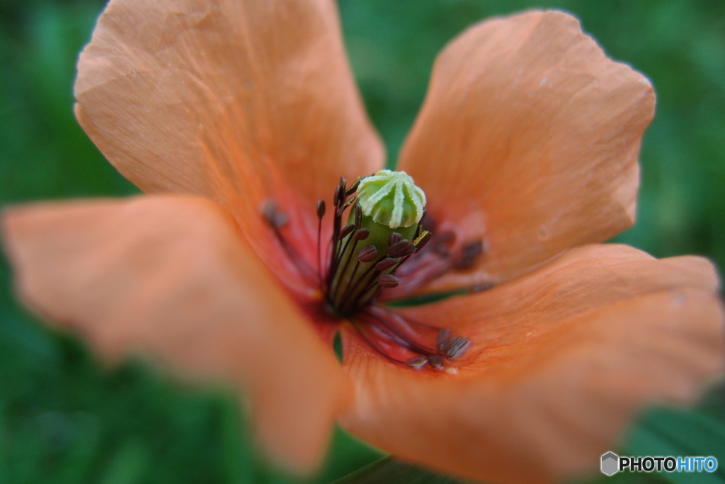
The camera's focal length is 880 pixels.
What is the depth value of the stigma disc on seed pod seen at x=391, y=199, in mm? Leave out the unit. 62
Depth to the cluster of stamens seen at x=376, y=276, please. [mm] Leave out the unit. 66
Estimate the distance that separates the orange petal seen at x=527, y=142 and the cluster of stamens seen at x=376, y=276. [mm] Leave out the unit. 15
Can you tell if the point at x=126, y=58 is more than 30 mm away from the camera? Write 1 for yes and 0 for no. 1
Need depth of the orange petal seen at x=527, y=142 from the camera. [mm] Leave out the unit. 66
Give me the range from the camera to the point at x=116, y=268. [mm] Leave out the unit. 44
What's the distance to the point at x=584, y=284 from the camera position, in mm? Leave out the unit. 58
